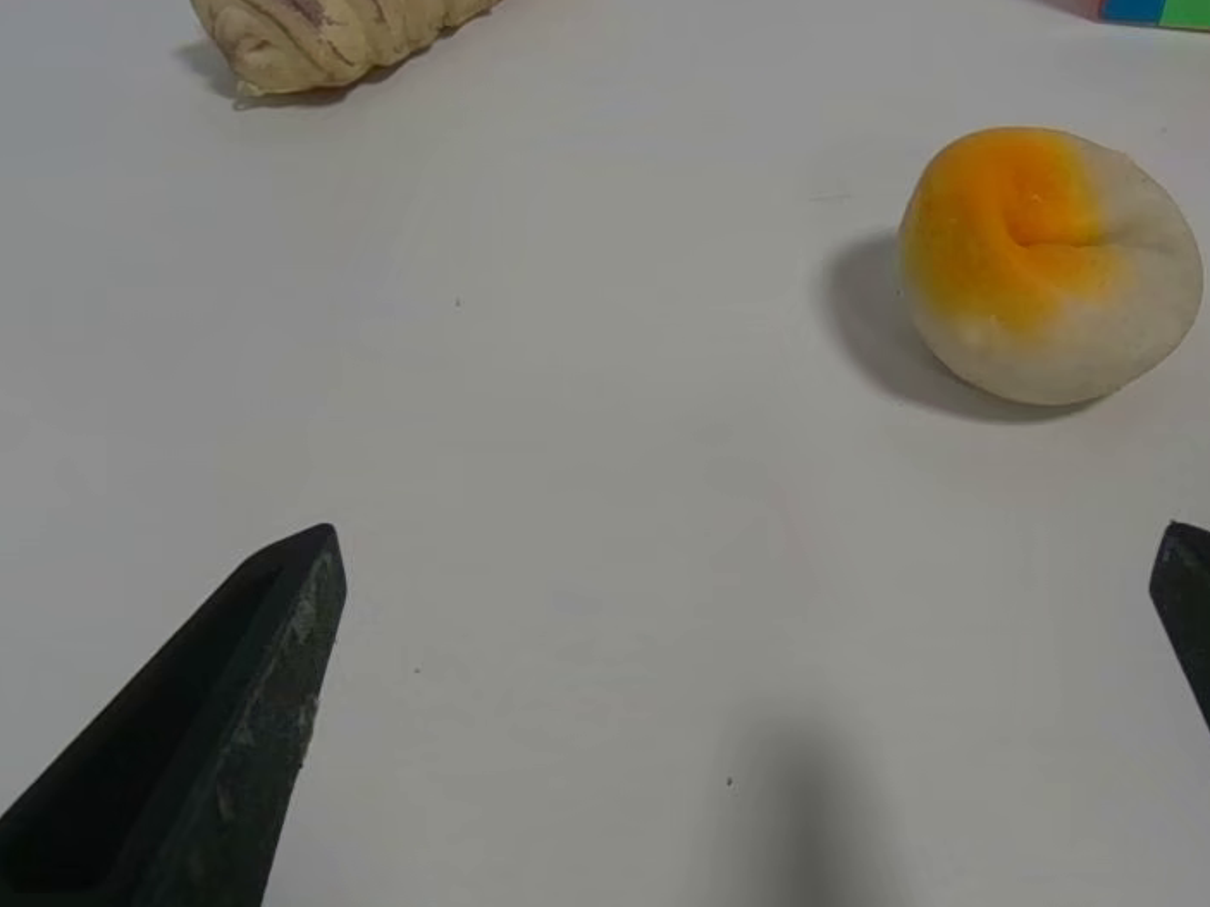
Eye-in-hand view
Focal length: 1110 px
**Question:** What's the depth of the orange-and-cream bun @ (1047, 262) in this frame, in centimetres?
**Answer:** 22.0 centimetres

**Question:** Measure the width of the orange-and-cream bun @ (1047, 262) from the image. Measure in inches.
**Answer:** 2.5 inches

